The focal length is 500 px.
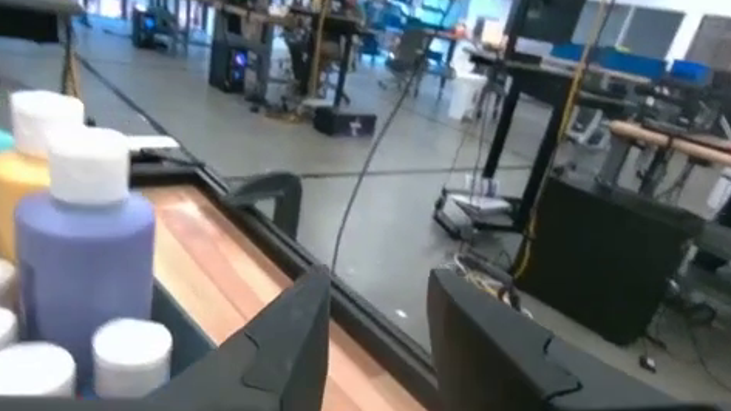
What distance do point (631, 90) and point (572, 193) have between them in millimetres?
903

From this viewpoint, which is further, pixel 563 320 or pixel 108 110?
pixel 108 110

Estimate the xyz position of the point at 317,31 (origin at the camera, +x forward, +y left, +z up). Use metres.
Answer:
(4.262, 0.407, 1.449)

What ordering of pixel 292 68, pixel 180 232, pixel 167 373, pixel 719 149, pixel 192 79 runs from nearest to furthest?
pixel 167 373 < pixel 180 232 < pixel 719 149 < pixel 292 68 < pixel 192 79

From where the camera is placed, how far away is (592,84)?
9.258ft

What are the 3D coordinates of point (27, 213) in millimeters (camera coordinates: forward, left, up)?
(172, 122, -3)

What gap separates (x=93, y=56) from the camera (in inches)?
204.56

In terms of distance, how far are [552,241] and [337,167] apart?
1.79 m

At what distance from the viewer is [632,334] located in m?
2.08

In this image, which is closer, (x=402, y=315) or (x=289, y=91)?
(x=402, y=315)

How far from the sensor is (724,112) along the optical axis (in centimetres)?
241.4

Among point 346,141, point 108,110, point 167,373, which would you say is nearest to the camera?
point 167,373

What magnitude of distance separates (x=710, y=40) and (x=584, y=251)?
276.5 cm

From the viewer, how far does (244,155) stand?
3.46m

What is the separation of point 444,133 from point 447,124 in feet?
1.29

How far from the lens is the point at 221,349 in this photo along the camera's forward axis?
2.67 inches

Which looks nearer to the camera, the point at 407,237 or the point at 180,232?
the point at 180,232

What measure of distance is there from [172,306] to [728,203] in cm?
264.7

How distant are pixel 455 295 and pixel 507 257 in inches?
107.36

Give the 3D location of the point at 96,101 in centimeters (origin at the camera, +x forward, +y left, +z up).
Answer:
(382.7, 209.5, 81.1)

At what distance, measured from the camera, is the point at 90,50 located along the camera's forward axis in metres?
5.37

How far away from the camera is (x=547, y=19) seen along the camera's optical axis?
2558 millimetres

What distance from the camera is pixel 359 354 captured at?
36.2 cm
